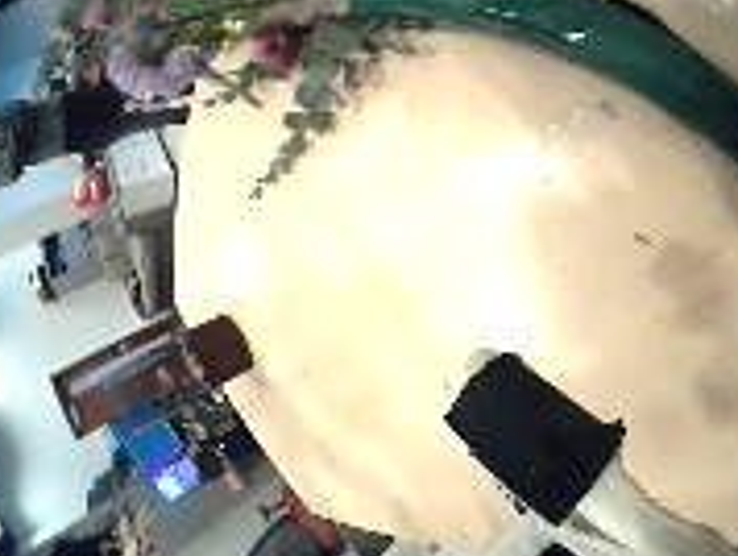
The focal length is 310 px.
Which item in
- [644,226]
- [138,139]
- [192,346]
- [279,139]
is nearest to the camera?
[644,226]

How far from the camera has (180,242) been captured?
2.068ft

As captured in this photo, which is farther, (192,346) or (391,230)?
(192,346)

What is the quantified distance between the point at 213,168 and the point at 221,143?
50 mm

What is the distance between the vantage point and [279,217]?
337mm

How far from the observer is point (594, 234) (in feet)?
0.475

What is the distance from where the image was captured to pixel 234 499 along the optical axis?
2.166m

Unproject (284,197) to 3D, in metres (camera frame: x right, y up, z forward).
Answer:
(-0.089, 0.085, 0.321)

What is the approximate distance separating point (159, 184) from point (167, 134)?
49.0 cm

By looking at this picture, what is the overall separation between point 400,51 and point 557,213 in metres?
0.146

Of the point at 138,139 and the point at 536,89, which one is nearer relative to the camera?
the point at 536,89

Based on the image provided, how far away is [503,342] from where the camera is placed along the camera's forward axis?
0.204m

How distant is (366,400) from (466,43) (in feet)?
1.121

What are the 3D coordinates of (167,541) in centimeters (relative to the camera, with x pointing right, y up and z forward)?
(-167.3, -201.6, 168.4)

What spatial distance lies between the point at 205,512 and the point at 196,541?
264 mm

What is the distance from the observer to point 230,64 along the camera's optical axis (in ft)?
1.039

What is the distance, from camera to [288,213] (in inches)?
12.82

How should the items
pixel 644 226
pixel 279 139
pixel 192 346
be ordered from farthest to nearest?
1. pixel 192 346
2. pixel 279 139
3. pixel 644 226

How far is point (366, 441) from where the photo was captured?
1.246 feet

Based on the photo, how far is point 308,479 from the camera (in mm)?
625

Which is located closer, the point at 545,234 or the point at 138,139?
the point at 545,234

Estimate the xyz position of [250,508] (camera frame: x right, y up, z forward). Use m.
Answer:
(-1.051, -1.914, 2.140)

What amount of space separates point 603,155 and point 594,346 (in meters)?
0.111
